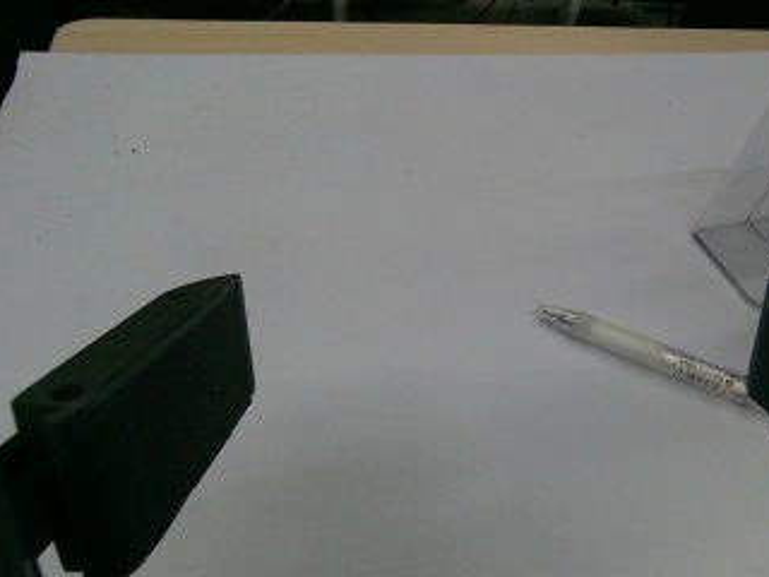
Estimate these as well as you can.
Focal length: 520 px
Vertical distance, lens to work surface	6.9 inches
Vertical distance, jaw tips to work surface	3.5 inches
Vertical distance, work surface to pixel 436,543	0.0 inches
